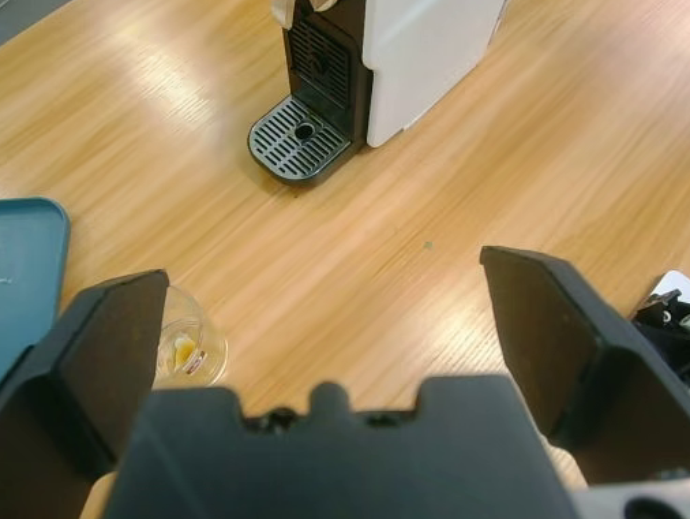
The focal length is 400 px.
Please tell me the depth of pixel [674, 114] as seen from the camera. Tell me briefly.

Pixel [674, 114] appears at a camera distance of 17.8 inches.

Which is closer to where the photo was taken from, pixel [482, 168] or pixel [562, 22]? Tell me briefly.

In the depth comparison of pixel [482, 168] and pixel [562, 22], the closer one is pixel [482, 168].

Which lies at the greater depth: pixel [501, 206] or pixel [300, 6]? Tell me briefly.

Between pixel [501, 206] and pixel [300, 6], the greater distance from the camera belongs to pixel [501, 206].

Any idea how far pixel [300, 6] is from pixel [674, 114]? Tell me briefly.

Pixel [300, 6] and pixel [674, 114] sit about 15.8 inches from each other.

